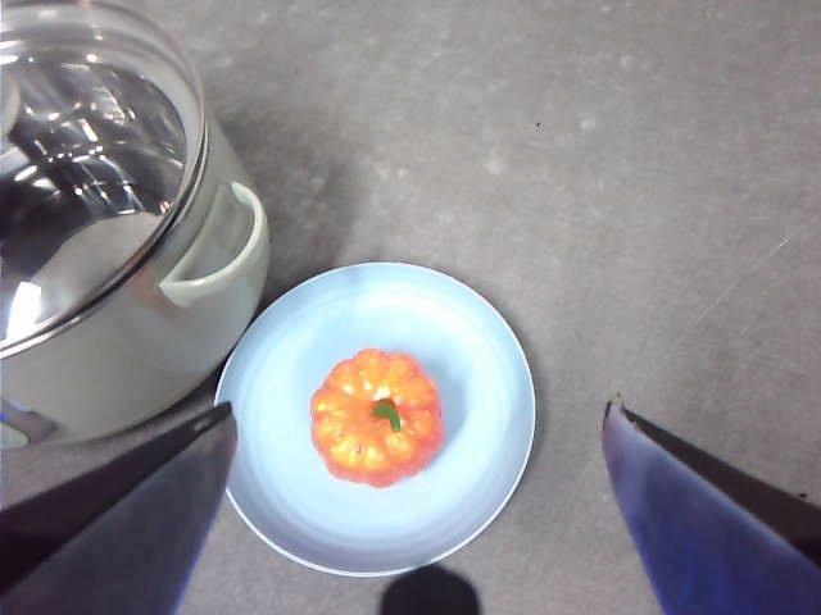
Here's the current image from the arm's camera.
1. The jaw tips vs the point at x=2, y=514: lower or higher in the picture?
higher
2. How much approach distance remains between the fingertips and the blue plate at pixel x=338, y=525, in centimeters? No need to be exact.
about 16 cm
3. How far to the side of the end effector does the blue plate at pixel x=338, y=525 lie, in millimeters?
left 49 mm
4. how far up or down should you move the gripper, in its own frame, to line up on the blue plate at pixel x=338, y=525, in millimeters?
down 178 mm
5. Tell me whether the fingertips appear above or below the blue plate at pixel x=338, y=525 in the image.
above
